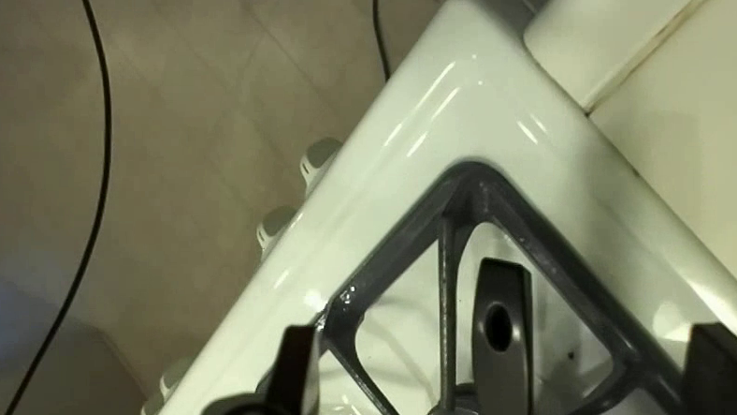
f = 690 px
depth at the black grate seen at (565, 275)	0.290 metres
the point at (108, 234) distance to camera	2.396 metres
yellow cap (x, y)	Yellow cap not found
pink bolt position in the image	Can't see any pink bolt
